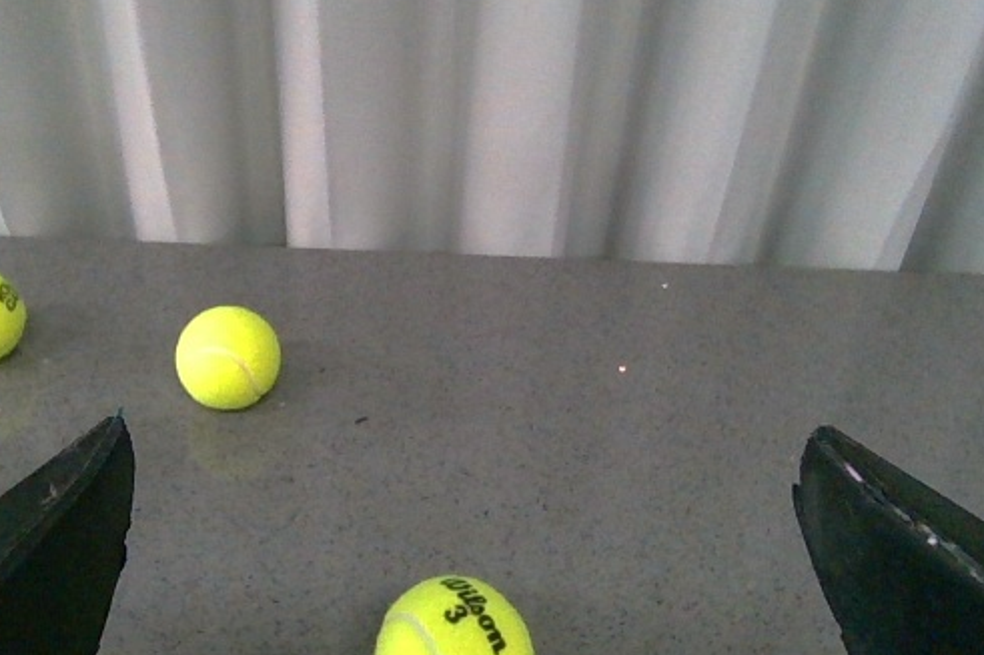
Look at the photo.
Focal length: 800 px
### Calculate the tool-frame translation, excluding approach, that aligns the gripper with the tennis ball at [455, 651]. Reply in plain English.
In the gripper frame, pointing the fingers straight at the tennis ball at [455, 651] calls for a shift of 1.9 centimeters to the right and 22.0 centimeters down.

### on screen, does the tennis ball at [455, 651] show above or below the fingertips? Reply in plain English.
The tennis ball at [455, 651] appears below the fingertips in the picture.

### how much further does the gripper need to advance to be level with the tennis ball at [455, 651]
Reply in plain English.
Only counting the approach direction, the tennis ball at [455, 651] is forward of the fingertip plane by 12.0 centimeters.

